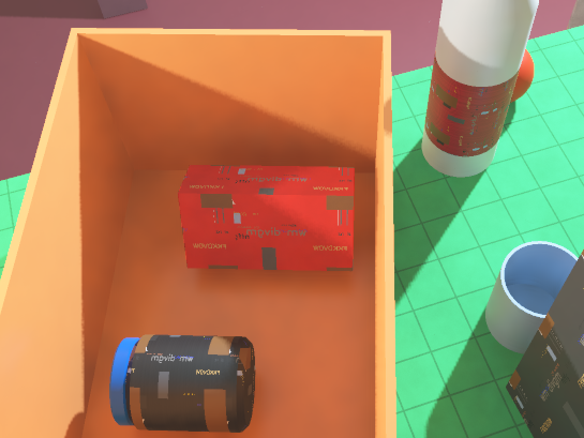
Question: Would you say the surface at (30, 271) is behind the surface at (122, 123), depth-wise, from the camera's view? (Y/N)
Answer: N.

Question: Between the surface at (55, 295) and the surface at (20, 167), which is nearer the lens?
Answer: surface at (55, 295)

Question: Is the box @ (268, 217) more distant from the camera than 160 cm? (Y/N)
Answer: N.

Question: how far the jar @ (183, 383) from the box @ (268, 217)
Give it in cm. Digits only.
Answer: 18.7

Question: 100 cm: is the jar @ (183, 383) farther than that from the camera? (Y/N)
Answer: N.

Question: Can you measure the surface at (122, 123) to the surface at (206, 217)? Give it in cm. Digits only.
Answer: 15.8

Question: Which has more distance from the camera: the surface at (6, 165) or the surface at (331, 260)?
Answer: surface at (6, 165)

